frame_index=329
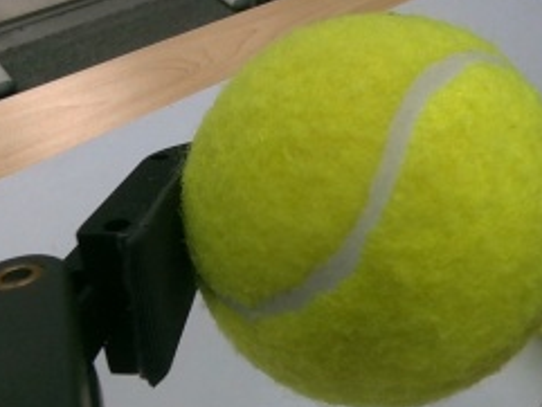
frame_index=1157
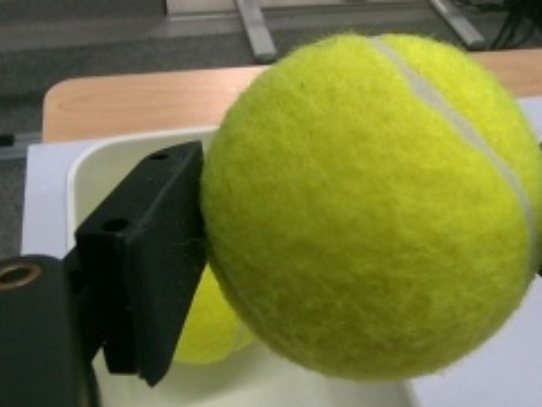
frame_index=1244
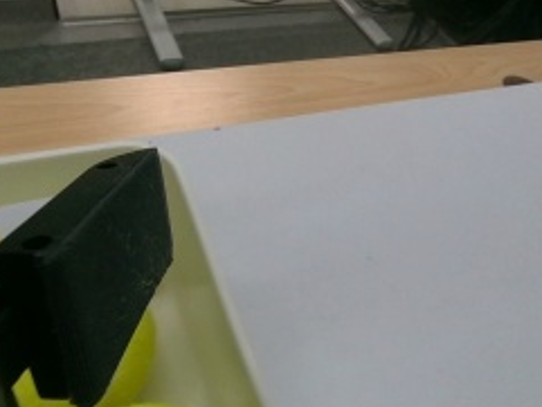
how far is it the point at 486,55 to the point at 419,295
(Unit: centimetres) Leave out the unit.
38.4
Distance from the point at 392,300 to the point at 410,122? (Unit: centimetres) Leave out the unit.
17.9
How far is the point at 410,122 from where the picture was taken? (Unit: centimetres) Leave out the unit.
39.9
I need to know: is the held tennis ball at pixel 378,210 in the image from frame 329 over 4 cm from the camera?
Yep.
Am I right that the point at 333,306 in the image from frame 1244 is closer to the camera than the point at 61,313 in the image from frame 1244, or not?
Nope.
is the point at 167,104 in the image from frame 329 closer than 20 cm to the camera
Nope.
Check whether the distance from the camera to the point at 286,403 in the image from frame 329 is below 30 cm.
Yep.
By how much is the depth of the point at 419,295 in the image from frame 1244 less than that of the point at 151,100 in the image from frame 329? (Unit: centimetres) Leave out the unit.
12.2
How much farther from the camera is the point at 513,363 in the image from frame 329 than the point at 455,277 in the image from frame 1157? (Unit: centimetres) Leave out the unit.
17.5
